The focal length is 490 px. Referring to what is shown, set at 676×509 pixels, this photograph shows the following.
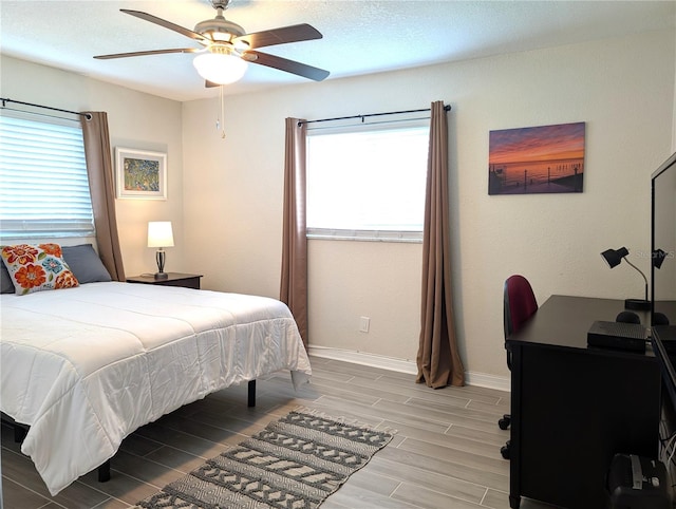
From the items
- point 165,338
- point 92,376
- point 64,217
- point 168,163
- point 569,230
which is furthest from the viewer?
point 168,163

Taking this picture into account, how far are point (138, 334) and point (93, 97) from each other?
2908 millimetres

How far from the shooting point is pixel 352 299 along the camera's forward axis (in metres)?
4.39

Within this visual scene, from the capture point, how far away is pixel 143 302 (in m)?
3.16

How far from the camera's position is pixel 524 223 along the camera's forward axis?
11.8 feet

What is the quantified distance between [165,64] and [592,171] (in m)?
3.27

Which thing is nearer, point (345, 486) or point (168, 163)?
point (345, 486)

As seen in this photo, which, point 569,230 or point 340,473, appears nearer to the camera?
point 340,473

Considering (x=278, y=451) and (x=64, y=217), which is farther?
(x=64, y=217)

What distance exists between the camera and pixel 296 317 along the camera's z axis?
179 inches

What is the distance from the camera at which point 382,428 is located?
3047 millimetres

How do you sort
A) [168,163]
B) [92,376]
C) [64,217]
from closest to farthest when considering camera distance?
[92,376]
[64,217]
[168,163]

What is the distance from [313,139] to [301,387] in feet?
7.23

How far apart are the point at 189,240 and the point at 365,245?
7.04ft

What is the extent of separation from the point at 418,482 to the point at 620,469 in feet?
3.13

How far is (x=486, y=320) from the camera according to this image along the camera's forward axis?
12.4 ft

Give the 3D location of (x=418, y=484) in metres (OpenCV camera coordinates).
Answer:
(0.40, 1.13, 2.43)

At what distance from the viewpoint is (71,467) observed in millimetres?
2059

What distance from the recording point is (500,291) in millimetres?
3727

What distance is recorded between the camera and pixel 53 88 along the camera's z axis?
13.5 feet

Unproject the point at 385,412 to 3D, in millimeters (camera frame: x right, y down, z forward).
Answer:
(313, 1053, 3299)

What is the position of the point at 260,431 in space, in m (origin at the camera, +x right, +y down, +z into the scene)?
(-0.47, 1.06, 2.97)

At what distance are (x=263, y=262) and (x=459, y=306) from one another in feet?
6.51
